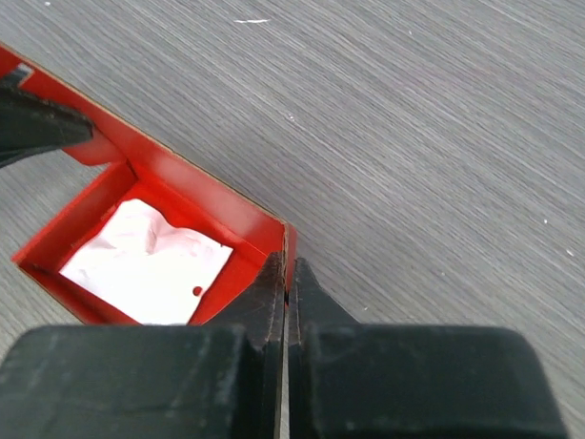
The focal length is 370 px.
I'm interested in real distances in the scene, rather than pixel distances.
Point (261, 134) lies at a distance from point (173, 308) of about 5 inches.
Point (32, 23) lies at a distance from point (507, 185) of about 14 inches.
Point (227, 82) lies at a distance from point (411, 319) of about 7 inches.
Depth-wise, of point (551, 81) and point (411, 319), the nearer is point (411, 319).
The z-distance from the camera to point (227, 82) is 10 inches.
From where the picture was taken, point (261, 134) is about 9 inches away.
